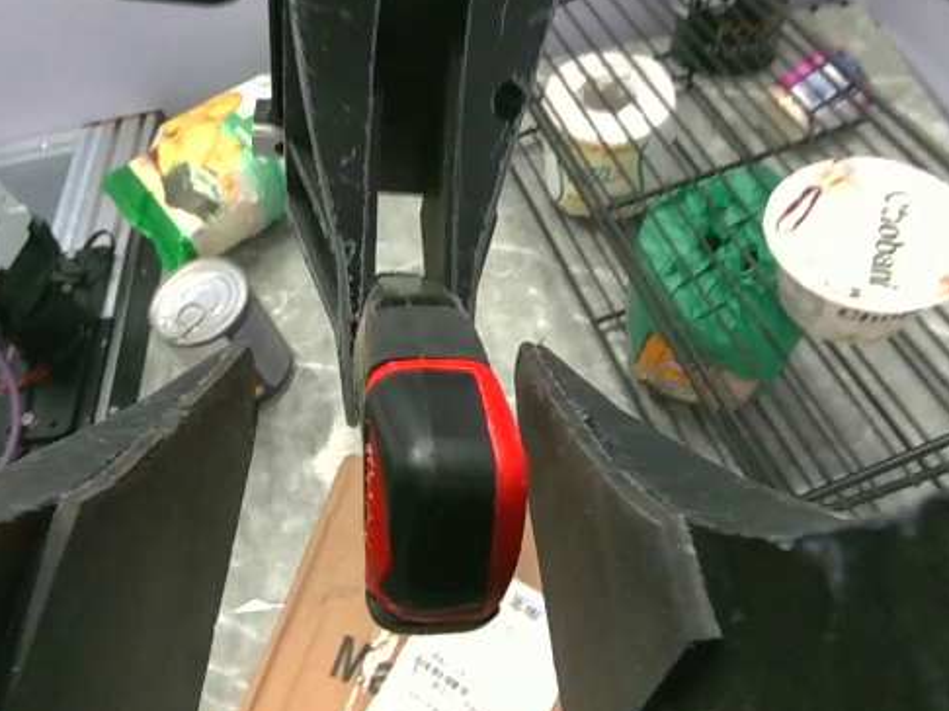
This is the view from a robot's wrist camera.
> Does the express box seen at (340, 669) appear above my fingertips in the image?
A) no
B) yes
A) no
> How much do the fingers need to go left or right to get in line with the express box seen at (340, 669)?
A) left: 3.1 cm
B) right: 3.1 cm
A) left: 3.1 cm
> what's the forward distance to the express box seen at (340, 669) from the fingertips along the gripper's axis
1.0 cm.
